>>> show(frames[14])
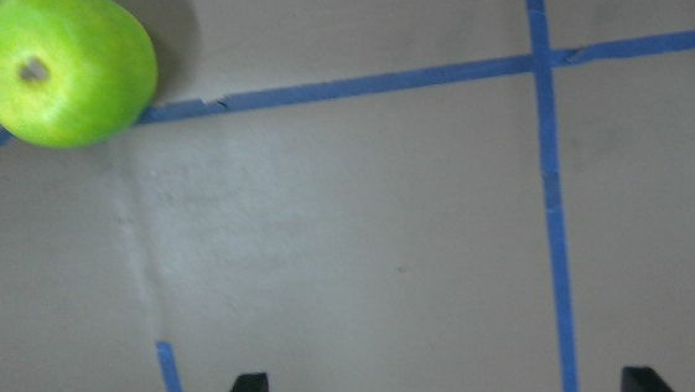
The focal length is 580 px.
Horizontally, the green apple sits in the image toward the left.
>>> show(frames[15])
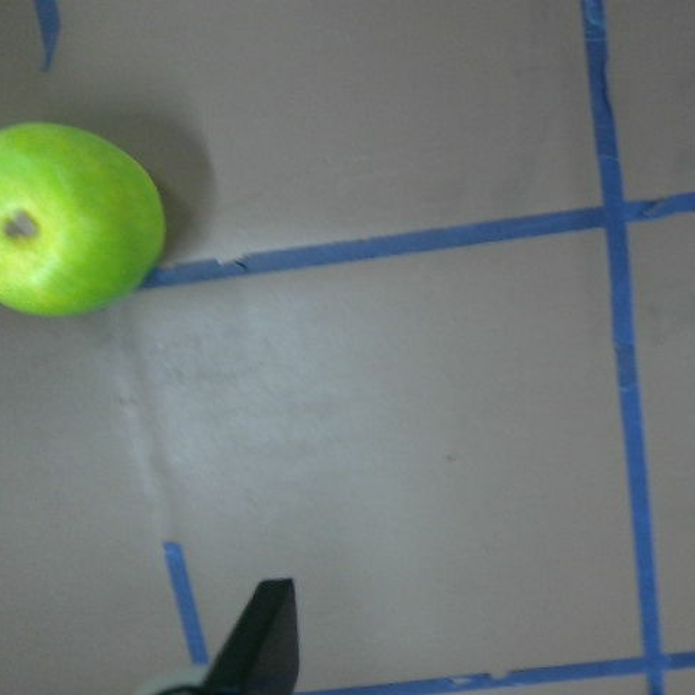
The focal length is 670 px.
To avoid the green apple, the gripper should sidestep right.
